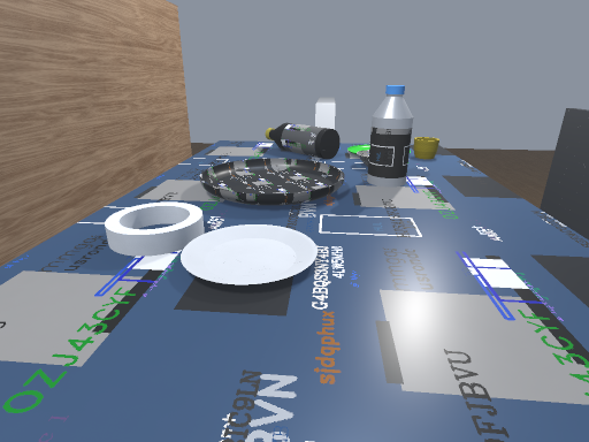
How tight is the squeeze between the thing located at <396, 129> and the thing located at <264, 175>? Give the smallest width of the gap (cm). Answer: 5.4
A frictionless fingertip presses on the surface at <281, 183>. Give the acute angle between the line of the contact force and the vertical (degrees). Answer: 0
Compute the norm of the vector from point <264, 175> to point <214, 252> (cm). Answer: 30.6
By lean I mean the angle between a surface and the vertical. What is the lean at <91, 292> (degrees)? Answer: 90
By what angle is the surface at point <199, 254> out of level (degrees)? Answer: 22
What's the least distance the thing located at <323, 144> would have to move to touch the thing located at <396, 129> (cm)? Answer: 16.4
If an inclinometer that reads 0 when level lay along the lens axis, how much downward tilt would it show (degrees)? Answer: 21
